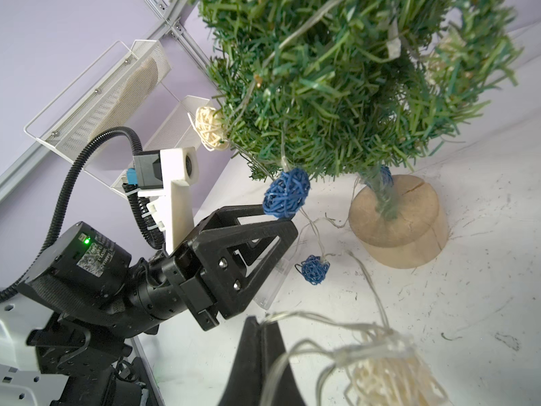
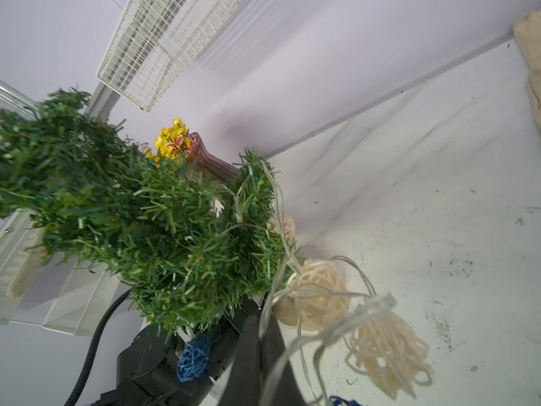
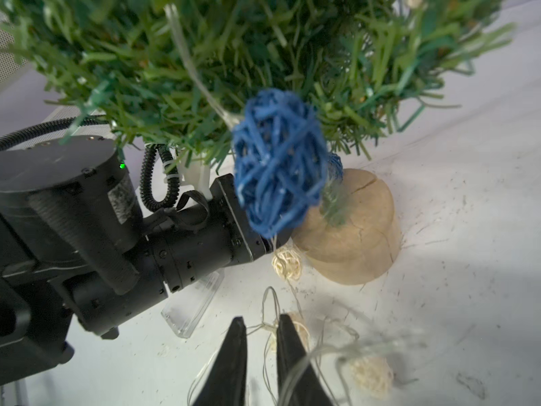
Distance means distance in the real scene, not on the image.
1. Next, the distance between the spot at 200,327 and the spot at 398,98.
about 0.287 metres
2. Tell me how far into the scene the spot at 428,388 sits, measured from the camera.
about 0.162 metres
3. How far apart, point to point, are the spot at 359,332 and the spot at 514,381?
about 0.089 metres
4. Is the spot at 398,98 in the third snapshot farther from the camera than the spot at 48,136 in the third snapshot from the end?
no
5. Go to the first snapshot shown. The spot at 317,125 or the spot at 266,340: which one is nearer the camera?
the spot at 266,340
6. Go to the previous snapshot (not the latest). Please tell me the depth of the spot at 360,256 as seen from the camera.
about 0.362 metres
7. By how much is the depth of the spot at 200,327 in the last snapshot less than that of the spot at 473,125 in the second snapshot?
0.073 metres
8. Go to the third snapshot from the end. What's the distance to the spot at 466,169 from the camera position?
about 0.296 metres
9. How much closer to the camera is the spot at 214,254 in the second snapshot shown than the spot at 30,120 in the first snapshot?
0.316 metres
